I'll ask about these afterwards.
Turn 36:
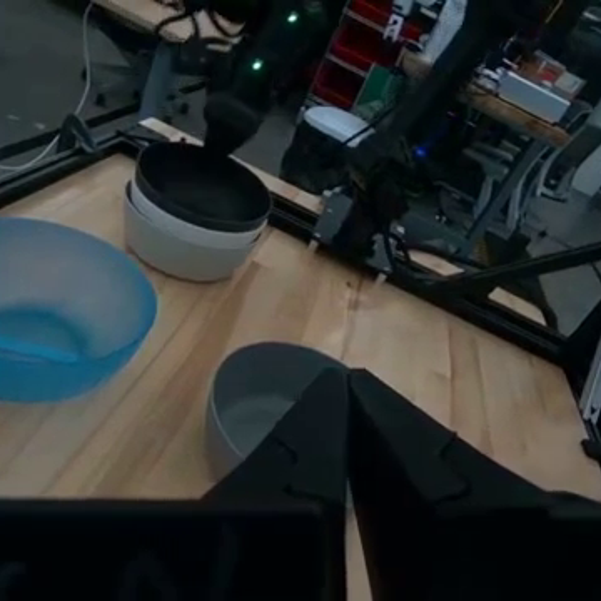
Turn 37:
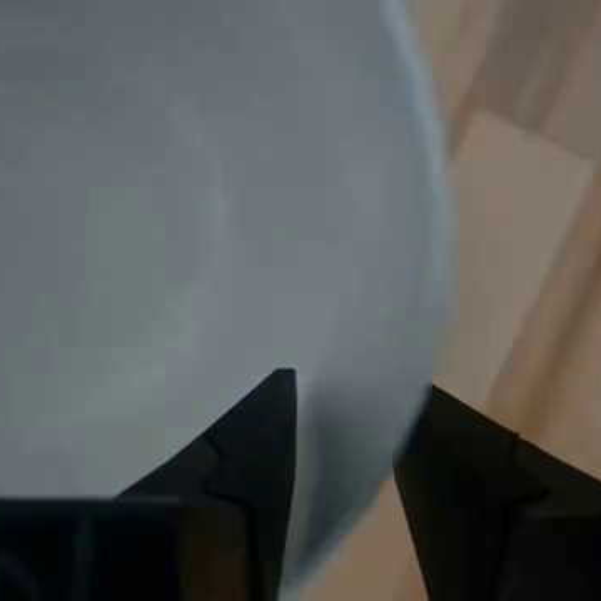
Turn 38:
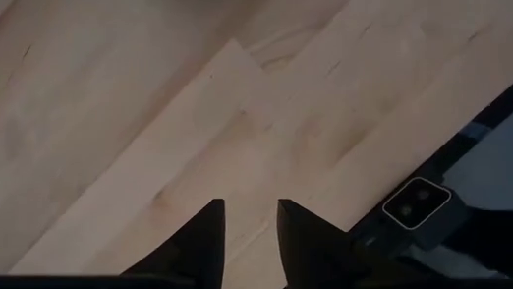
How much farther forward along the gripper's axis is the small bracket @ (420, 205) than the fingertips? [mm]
Approximately 128 mm.
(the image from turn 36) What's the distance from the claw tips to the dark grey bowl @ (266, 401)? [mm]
Approximately 365 mm.
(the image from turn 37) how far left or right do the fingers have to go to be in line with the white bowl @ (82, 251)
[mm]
Left: 68 mm.
